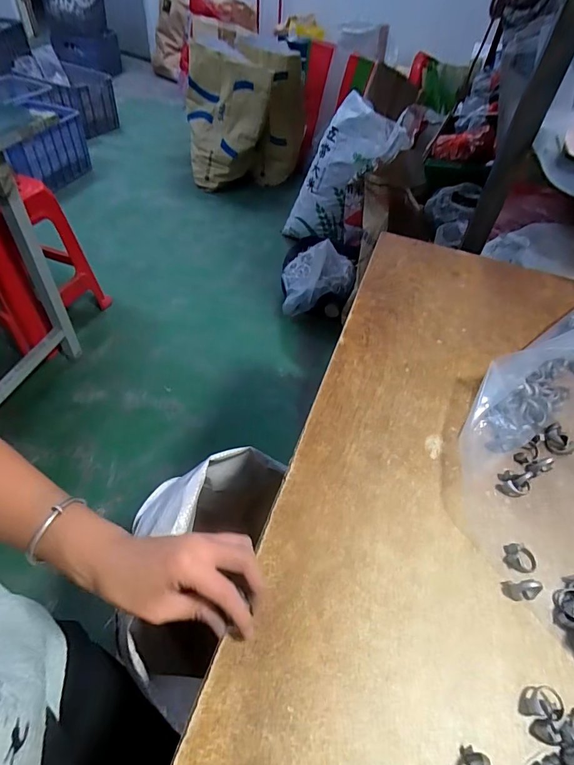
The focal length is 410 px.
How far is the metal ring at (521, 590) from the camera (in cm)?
33.9
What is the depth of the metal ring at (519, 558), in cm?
36.2
